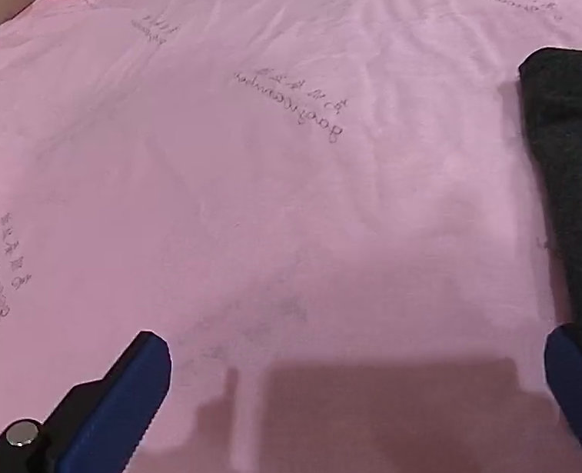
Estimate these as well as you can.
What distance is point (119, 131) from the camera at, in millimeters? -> 332
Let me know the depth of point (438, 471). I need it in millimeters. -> 145
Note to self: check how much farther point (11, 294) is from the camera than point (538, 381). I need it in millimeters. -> 98
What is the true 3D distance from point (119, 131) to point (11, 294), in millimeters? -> 146
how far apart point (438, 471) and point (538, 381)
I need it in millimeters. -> 50
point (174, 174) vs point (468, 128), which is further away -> point (174, 174)
